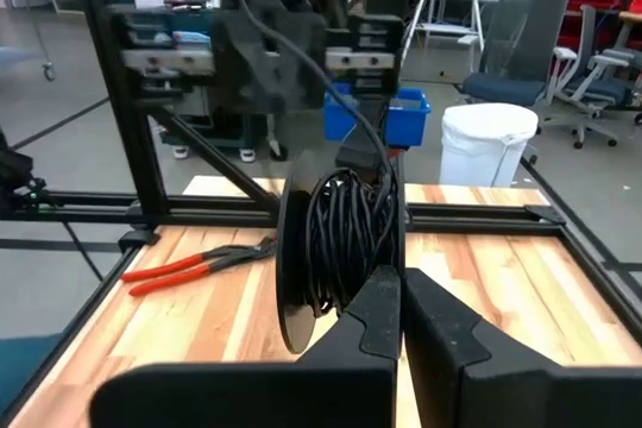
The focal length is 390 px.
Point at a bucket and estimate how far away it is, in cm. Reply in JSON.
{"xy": [491, 142], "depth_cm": 170.2}
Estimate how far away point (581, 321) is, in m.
0.537
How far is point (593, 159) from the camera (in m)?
3.054
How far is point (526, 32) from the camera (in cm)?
270.4
